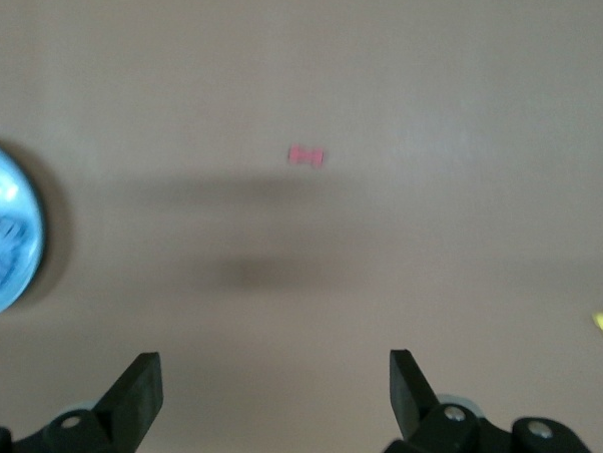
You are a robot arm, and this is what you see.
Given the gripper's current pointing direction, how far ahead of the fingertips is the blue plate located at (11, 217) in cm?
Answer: 24.2
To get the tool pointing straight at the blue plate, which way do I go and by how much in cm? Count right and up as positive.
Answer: (-28.8, 2.8)
